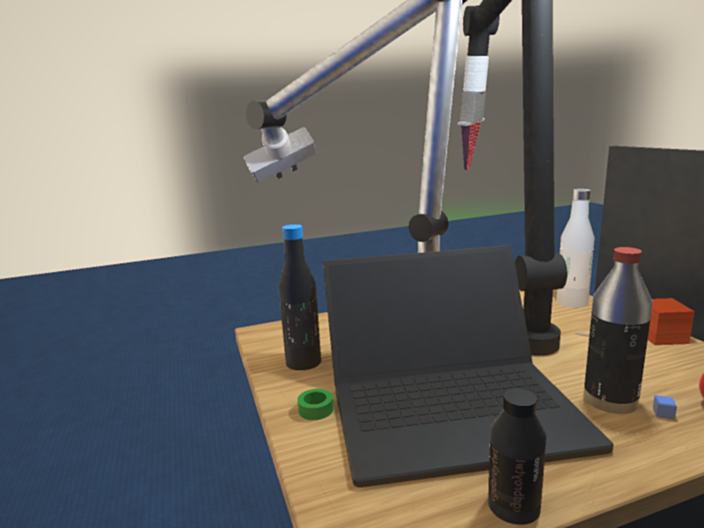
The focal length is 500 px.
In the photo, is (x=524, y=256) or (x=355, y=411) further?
(x=524, y=256)

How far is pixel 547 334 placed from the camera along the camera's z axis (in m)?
0.803

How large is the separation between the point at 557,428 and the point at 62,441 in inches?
83.56

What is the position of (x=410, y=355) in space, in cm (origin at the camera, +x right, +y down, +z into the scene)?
(8.9, 13.9, 75.1)

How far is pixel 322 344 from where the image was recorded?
88.8cm

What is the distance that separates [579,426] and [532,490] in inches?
6.77

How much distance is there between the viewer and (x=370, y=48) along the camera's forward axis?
852 mm

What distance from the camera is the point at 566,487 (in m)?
0.529

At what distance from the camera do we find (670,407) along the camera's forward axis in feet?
2.063

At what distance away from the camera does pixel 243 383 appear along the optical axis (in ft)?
8.008

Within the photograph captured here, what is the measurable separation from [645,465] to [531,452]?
19.4cm

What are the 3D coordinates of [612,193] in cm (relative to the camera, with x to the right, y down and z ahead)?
(62.6, -17.0, 119.0)

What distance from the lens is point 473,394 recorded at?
0.686 meters

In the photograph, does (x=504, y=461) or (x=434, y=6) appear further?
(x=434, y=6)

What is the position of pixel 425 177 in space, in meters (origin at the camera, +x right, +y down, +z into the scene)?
(0.133, -0.157, 0.896)

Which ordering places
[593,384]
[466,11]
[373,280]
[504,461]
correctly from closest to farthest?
[504,461], [593,384], [373,280], [466,11]

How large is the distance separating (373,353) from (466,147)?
0.632 m

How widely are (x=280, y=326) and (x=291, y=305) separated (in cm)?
22.0

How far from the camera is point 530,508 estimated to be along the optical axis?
48.0cm

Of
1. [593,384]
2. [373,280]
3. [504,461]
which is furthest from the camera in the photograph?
[373,280]

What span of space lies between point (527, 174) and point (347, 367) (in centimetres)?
40.9

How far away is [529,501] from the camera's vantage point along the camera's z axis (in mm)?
478

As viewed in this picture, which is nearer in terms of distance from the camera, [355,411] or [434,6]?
[355,411]
